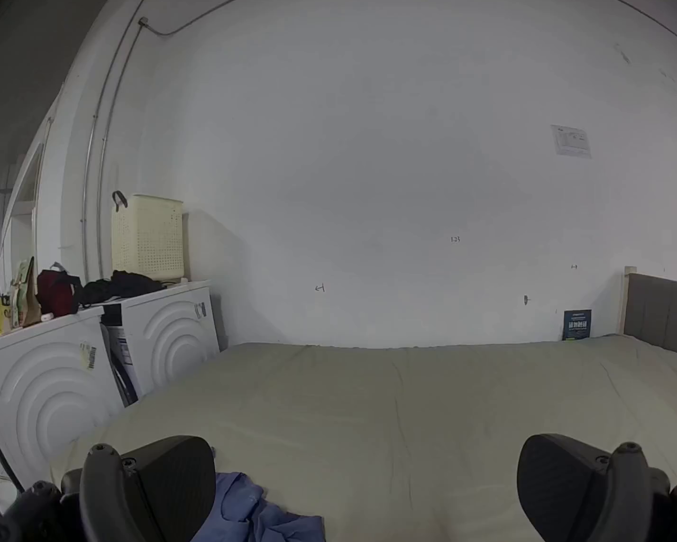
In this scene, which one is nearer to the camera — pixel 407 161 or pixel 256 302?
pixel 407 161

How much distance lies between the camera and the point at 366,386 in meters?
0.79

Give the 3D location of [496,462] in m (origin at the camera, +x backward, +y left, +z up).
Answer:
(-0.370, -0.303, -0.369)

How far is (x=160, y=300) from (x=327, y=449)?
3.165 feet

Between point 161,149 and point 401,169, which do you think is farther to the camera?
point 161,149

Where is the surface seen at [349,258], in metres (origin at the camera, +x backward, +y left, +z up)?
(-1.275, -0.050, 0.061)

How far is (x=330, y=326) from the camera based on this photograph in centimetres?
132.0

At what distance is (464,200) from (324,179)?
0.67 m

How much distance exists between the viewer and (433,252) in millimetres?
1163

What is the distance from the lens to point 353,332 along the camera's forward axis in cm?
128.6

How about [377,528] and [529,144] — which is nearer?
[377,528]

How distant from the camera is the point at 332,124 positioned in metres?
1.26

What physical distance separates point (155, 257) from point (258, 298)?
623 mm

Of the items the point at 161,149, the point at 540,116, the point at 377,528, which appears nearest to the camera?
the point at 377,528

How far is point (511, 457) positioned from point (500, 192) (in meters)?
1.09

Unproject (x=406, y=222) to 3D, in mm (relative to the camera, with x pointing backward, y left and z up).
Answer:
(-1191, -302, 225)

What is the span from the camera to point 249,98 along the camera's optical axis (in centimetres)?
138.1

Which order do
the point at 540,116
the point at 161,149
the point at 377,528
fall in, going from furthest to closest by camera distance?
1. the point at 161,149
2. the point at 540,116
3. the point at 377,528

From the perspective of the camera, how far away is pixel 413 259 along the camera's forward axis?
1.19 meters

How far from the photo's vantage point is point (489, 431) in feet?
1.54

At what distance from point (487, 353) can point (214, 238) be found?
60.28 inches

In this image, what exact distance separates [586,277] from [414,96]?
122.9 cm

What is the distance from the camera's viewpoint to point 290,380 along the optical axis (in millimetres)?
875
